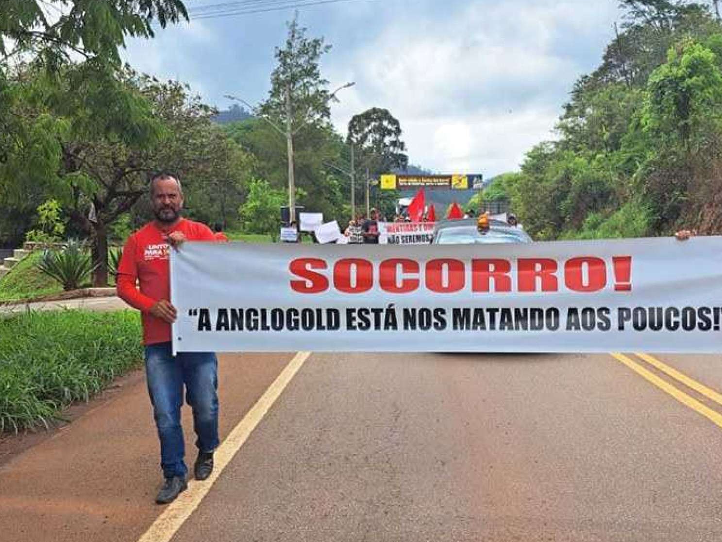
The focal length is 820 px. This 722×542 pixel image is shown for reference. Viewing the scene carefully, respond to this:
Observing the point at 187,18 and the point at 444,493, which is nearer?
the point at 444,493

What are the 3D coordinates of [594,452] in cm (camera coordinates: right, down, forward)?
(155, 121, 538)

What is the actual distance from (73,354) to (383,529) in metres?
5.30

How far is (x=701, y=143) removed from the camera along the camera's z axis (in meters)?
26.8

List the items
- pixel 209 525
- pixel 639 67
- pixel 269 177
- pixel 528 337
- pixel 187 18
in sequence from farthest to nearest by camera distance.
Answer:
pixel 269 177, pixel 639 67, pixel 187 18, pixel 528 337, pixel 209 525

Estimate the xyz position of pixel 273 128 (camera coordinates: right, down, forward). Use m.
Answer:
(-8.04, -13.13, 76.28)

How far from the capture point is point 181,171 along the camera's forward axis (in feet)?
85.4

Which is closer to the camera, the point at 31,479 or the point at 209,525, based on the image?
the point at 209,525

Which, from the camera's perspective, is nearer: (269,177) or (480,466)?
(480,466)

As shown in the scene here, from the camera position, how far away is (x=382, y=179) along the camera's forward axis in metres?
78.2

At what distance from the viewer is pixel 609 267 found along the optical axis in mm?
4954

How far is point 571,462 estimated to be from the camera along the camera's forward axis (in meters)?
5.16

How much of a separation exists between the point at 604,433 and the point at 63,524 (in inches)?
142

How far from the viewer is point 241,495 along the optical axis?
4.72m

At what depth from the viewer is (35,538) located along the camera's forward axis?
417 centimetres

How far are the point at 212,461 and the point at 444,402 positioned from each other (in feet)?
8.00

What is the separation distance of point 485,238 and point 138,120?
5.01m

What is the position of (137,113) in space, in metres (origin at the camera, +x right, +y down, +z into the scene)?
(-1.97, -1.40, 7.41)

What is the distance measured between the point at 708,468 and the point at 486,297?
172cm

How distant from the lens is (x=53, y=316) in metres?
11.6

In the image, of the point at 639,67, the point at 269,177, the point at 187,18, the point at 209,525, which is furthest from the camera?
the point at 269,177

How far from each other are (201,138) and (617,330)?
22.6 meters

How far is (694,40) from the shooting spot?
3051cm
